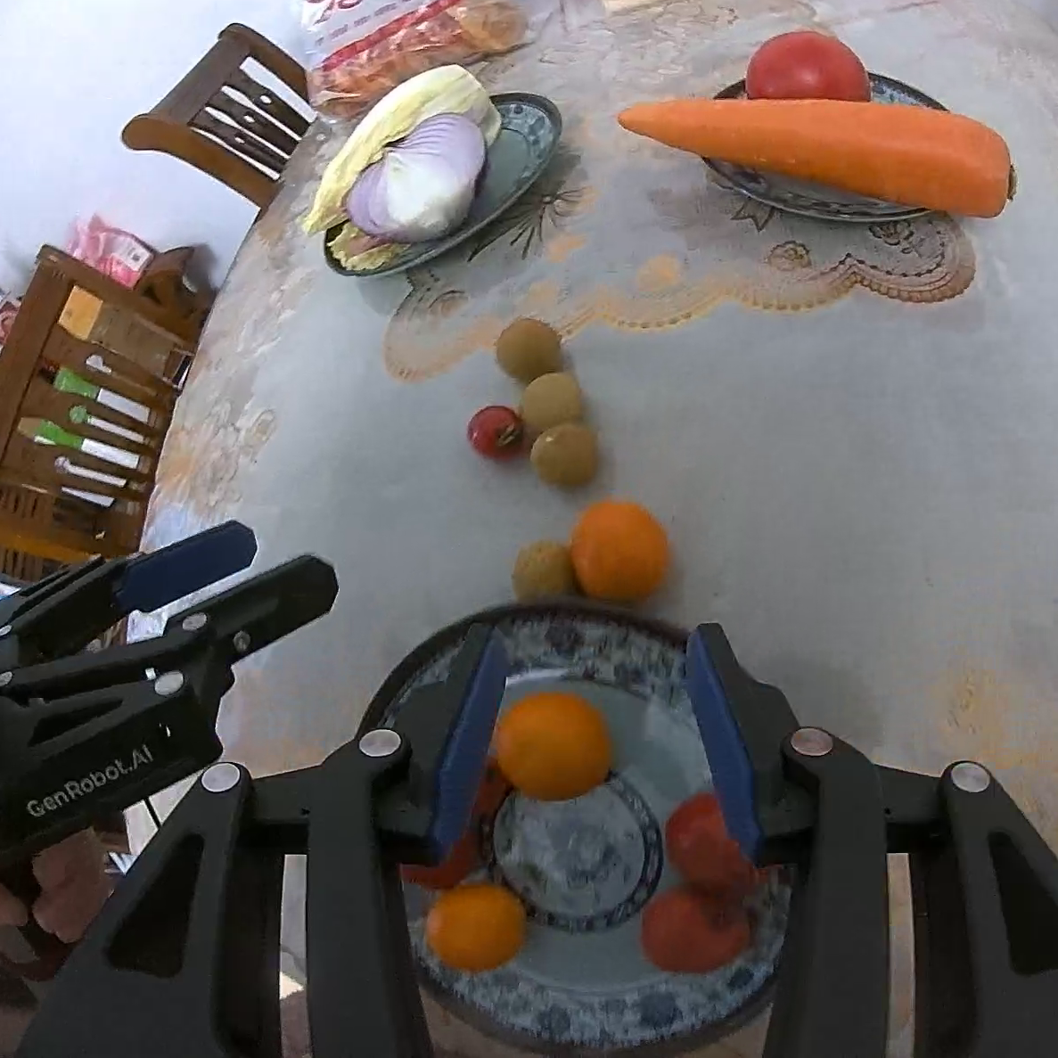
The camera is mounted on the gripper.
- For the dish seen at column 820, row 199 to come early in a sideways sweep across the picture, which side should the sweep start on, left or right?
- right
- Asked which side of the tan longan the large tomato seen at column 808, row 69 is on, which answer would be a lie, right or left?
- left
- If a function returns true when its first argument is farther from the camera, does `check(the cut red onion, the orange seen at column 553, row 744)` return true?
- yes
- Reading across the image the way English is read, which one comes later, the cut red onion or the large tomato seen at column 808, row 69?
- the large tomato
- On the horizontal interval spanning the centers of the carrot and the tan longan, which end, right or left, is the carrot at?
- right
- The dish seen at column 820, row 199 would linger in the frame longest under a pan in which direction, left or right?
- right
